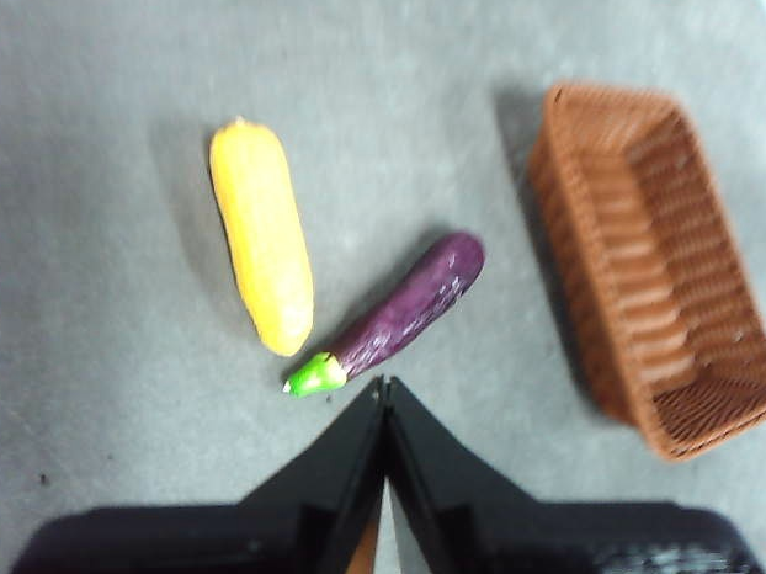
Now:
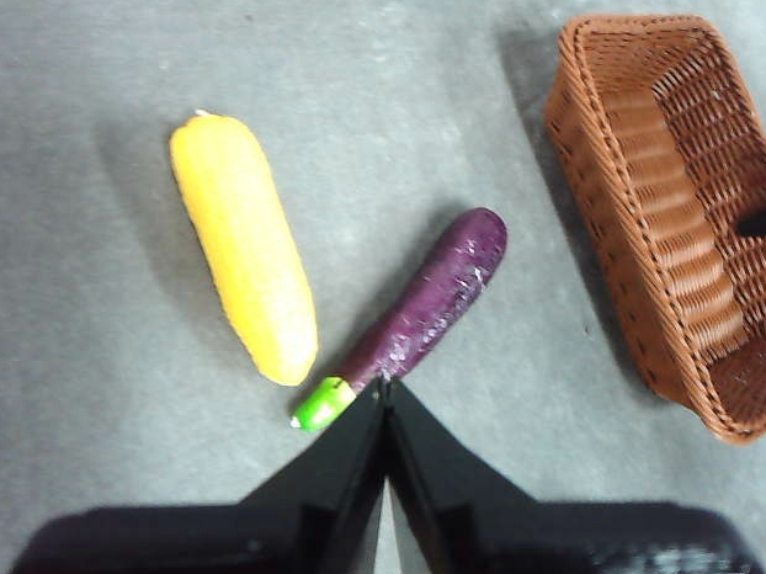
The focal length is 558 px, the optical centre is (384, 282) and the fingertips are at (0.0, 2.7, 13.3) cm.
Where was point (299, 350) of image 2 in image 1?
[297, 324]
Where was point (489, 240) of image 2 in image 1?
[468, 259]
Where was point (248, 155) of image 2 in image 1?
[274, 161]
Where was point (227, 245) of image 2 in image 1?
[247, 232]
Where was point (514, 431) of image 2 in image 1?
[476, 428]
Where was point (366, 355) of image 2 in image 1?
[354, 338]
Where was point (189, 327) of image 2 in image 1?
[206, 295]
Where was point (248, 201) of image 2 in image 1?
[270, 197]
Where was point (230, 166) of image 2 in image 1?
[259, 168]
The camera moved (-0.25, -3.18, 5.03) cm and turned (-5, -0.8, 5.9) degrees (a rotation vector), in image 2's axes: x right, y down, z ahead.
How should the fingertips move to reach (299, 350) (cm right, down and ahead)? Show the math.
In image 1: (297, 324)
Lens distortion: small
Corrected for the turn = (297, 324) rotated by (5, 0.8, -5.9) degrees = (307, 284)
Parallax in y = 284 − 350 = -66 px
Pixels from centre = 284 − 282 = 2 px
Depth = (focal length × move down − pixels from centre × move ahead) ÷ parallax = (558 × (-3.18) − 2 × 5.03) ÷ (-66) = (-1774.44 − 10.06) ÷ (-66) = -1784.5 ÷ (-66) = 27.0 cm
Right of the camera = (x − centre x) × depth ÷ focal length = (299 − 384) × 27.0 ÷ 558 = -4.1 cm
Down from the camera = (y − centre y) × depth ÷ focal length = (350 − 282) × 27.0 ÷ 558 = 3.3 cm
Offset = (right, down, depth) − fingertips = (-4.1, 3.3, 27.0) − (0.0, 2.7, 13.3) = (-4.1, 0.6, 13.7) cm
Between the fingers? no
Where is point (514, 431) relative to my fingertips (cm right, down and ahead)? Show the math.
In image 1: (476, 428)
Lens distortion: small
Corrected for the turn = (476, 428) rotated by (5, 0.8, -5.9) degrees = (494, 367)
Parallax in y = 367 − 431 = -64 px
Pixels from centre = 367 − 282 = 85 px
Depth = (focal length × move down − pixels from centre × move ahead) ÷ parallax = (558 × (-3.18) − 85 × 5.03) ÷ (-64) = (-1774.44 − 427.55) ÷ (-64) = -2201.99 ÷ (-64) = 34.4 cm
Right of the camera = (x − centre x) × depth ÷ focal length = (514 − 384) × 34.4 ÷ 558 = 8.0 cm
Down from the camera = (y − centre y) × depth ÷ focal length = (431 − 282) × 34.4 ÷ 558 = 9.2 cm
Offset = (right, down, depth) − fingertips = (8.0, 9.2, 34.4) − (0.0, 2.7, 13.3) = (8.0, 6.5, 21.1) cm
Between the fingers? no
